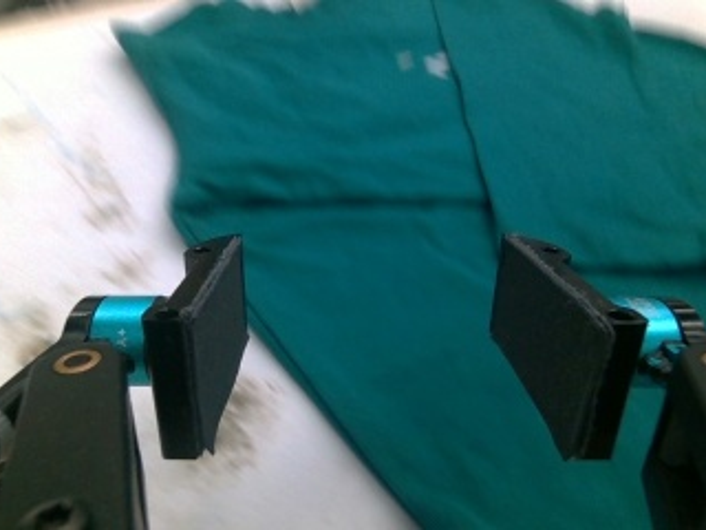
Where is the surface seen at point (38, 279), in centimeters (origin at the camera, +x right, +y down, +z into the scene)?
(-11.8, 0.5, 17.2)

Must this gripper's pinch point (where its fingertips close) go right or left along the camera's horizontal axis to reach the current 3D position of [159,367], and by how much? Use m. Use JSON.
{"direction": "left", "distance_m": 0.035}

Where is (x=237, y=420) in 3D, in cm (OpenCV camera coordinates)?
(-3.5, 4.7, 14.3)

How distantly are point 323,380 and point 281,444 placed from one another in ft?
0.077

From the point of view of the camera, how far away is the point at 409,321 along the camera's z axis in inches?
6.75

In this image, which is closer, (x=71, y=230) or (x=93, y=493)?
(x=93, y=493)

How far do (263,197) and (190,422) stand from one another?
0.141 m

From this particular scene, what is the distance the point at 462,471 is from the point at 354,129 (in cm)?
17.5

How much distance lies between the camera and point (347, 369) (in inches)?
6.13

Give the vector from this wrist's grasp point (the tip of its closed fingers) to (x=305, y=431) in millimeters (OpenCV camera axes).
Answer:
(-19, 44, 30)

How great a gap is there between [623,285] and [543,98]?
15.0cm

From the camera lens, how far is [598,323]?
7.6 centimetres

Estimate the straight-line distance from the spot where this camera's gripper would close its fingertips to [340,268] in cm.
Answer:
7.3

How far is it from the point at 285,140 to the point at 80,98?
125 mm

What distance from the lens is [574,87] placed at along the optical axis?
30.9cm

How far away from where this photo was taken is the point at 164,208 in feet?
0.669

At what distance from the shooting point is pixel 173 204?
0.653 ft

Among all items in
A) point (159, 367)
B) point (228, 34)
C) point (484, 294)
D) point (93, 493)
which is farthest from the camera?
point (228, 34)

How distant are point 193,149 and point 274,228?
0.067 m

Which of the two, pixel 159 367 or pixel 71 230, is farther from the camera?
pixel 71 230

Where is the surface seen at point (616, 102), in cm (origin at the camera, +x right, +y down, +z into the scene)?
(16.1, -10.0, 30.1)

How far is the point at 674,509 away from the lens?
2.77 inches

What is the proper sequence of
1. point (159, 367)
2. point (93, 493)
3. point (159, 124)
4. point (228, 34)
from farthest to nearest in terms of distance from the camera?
1. point (228, 34)
2. point (159, 124)
3. point (159, 367)
4. point (93, 493)

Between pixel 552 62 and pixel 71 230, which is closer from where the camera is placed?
pixel 71 230

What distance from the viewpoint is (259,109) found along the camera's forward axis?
0.840 ft

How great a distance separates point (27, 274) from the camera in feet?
0.569

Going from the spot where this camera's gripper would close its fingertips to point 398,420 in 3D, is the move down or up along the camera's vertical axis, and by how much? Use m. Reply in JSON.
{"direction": "down", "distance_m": 0.041}
